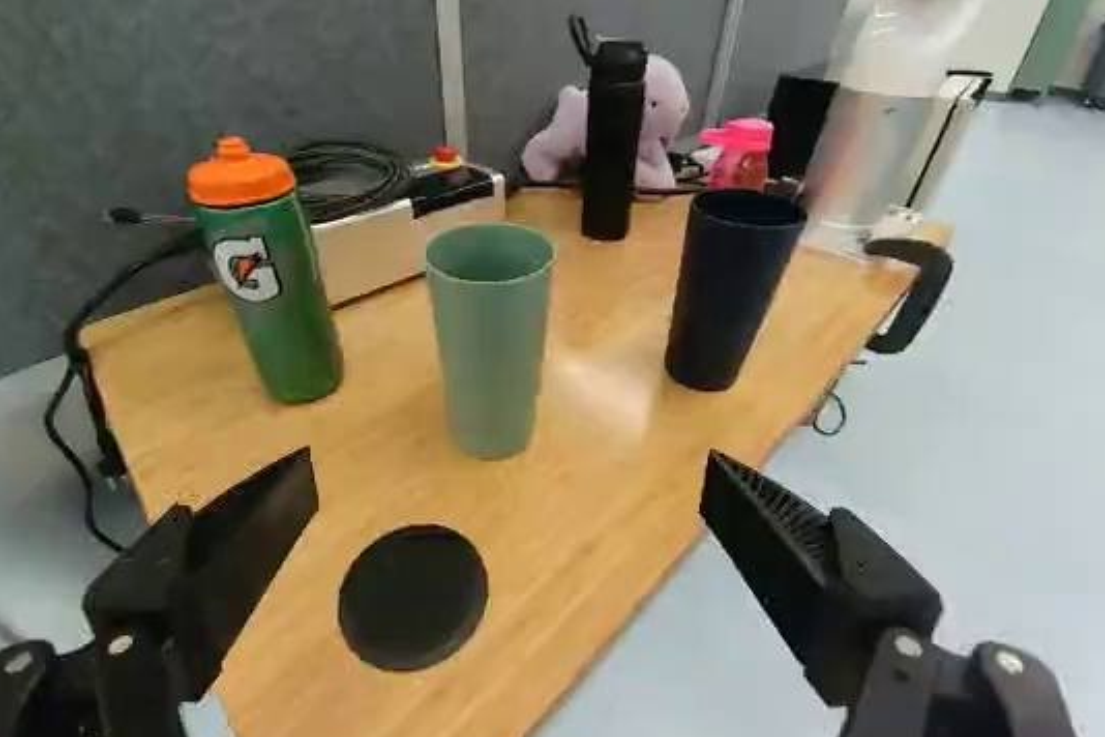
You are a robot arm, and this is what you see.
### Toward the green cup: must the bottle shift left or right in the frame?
right

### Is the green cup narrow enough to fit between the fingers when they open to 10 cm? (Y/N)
Y

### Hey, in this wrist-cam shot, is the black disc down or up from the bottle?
down

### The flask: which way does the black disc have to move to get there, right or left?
right

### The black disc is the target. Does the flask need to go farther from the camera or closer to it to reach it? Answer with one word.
closer

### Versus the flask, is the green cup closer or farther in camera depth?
closer

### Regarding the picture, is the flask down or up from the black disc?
up

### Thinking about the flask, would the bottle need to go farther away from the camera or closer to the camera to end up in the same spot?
farther

